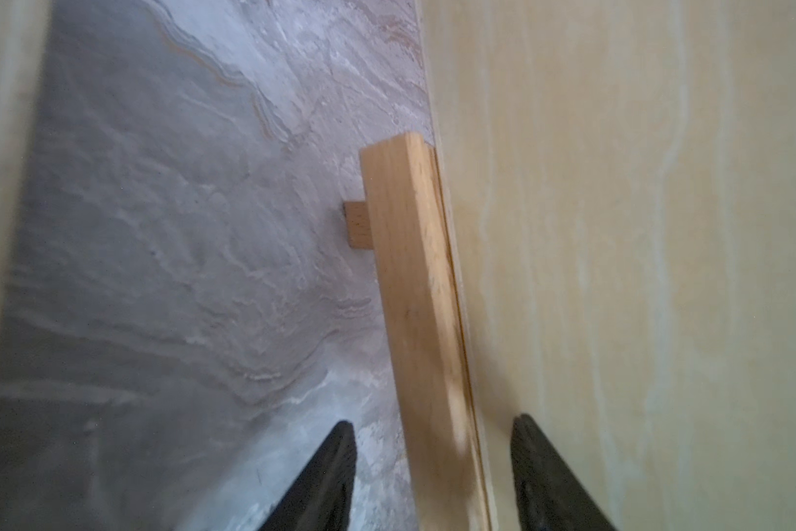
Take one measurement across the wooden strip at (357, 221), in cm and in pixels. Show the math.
True size ~ 1.8 cm
Endpoints: (355, 201), (361, 248)
Apparent size = sqrt((361 - 355)**2 + (248 - 201)**2) = 47 px
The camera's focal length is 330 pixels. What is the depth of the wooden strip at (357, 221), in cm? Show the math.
Depth = focal length * true size / apparent size = 330 * 1.8 / 47 = 12.6 cm
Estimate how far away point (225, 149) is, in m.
0.102
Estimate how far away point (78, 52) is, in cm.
7.9
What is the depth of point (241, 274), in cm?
10.2
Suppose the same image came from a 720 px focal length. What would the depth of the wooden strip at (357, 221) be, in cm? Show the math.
Depth = focal length * true size / apparent size = 720 * 1.8 / 47 = 27.6 cm
